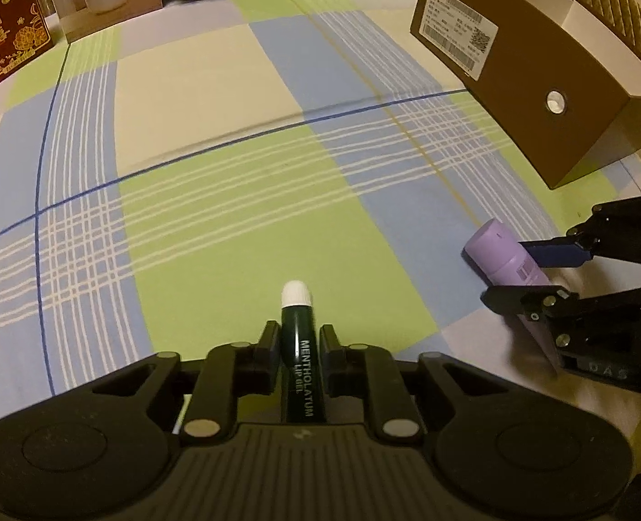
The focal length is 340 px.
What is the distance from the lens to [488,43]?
22.4cm

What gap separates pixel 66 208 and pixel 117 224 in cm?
4.7

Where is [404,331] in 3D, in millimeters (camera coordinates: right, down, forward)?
(44, 37, 172)

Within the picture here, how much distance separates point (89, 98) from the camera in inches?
8.71

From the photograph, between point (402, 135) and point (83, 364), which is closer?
point (83, 364)

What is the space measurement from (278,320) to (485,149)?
0.685 ft

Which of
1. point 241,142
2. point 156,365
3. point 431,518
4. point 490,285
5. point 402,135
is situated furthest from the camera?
point 402,135

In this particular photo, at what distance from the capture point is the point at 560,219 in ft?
0.724

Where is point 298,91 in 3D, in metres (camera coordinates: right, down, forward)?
(-0.016, -0.132, 0.242)

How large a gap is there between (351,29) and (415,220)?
23.8cm

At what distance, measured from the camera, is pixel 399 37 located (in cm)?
30.1

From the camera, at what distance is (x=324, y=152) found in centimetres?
21.9

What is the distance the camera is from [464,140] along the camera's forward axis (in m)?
0.243

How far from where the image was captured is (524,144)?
0.795ft

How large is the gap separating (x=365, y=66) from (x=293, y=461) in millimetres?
303

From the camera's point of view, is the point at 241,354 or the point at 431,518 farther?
the point at 241,354

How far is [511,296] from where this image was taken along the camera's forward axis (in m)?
0.164

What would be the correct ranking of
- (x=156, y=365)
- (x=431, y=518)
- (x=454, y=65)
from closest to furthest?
(x=431, y=518)
(x=156, y=365)
(x=454, y=65)

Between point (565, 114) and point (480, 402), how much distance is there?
0.240 m

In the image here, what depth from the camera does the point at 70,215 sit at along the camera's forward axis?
6.98 inches

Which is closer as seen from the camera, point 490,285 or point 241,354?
point 241,354

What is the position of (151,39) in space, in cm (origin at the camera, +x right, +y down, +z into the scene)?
(-17.1, -22.7, 26.3)

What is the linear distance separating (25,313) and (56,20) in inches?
18.08
